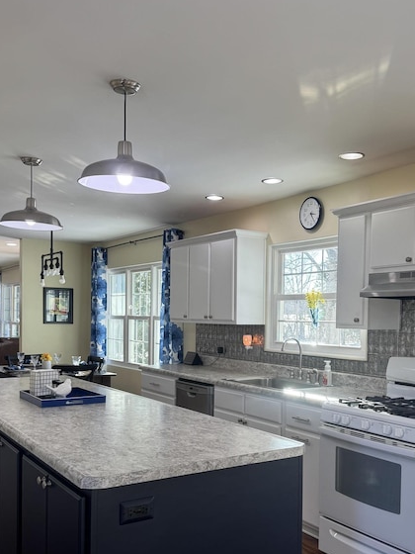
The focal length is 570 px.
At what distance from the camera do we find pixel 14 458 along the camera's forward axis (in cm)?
239

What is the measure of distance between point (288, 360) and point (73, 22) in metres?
3.34

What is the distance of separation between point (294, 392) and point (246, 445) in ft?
5.72

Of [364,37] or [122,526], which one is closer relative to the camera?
[122,526]

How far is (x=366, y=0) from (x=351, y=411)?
6.77 feet

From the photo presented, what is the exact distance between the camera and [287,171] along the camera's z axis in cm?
418

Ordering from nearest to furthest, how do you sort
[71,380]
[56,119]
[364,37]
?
1. [364,37]
2. [56,119]
3. [71,380]

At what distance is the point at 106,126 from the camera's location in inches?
133

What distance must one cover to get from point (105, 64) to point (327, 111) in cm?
113

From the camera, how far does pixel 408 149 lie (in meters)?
3.56

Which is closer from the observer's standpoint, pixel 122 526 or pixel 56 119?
pixel 122 526

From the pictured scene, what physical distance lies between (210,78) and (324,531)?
2592mm

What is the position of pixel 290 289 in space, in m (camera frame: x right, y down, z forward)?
(0.74, 0.11, 5.03)

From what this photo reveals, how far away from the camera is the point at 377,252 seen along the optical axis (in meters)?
3.60

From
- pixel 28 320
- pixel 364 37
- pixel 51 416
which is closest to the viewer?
pixel 364 37

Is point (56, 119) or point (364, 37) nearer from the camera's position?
point (364, 37)

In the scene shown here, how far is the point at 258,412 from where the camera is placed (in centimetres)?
405

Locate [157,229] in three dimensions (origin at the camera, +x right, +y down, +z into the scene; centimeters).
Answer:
(-61, -58, 716)

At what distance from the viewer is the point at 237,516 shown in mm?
1982

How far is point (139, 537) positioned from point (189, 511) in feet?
0.62

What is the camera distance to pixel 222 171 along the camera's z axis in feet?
14.1

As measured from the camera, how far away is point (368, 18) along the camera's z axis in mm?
2116

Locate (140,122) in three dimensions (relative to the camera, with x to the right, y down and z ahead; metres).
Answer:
(-0.37, -0.86, 3.32)
